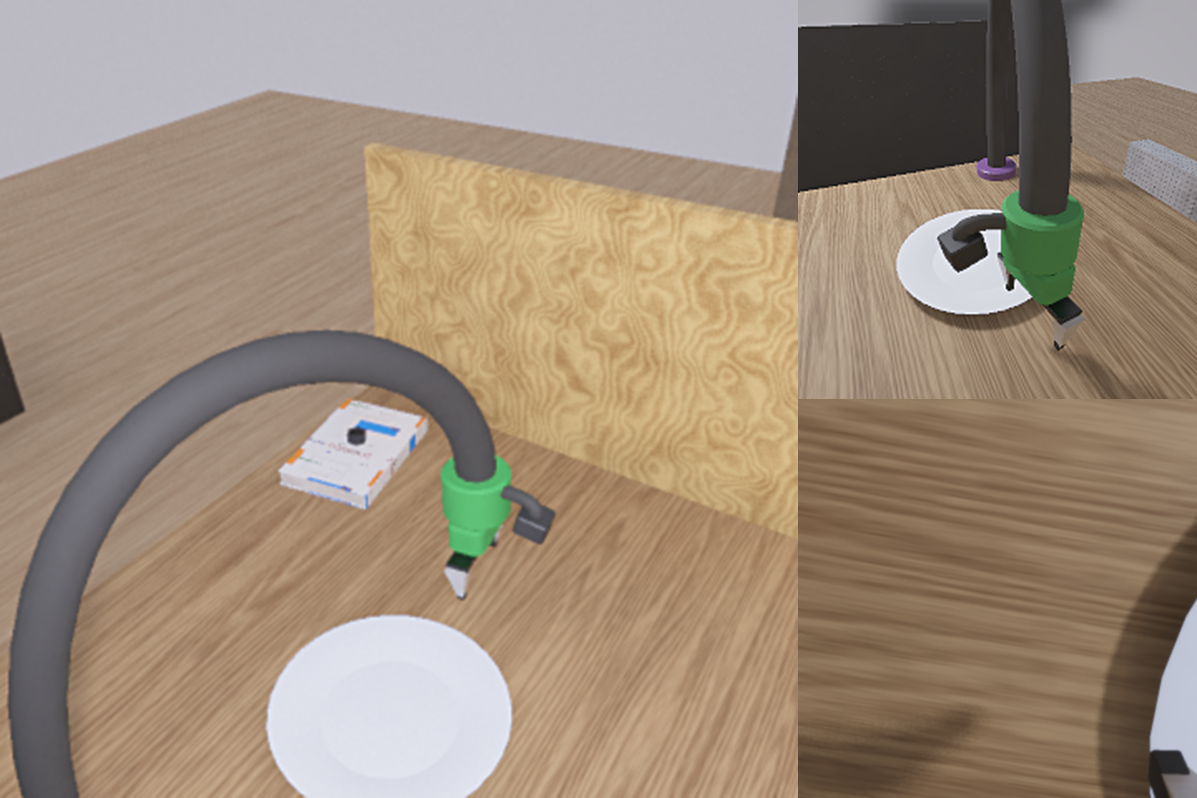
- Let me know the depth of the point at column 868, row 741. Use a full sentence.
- The estimated depth of the point at column 868, row 741 from the camera is 7.0 inches.
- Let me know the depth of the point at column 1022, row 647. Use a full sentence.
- The estimated depth of the point at column 1022, row 647 from the camera is 6.3 inches.
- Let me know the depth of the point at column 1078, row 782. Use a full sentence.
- The estimated depth of the point at column 1078, row 782 from the camera is 6.8 inches.
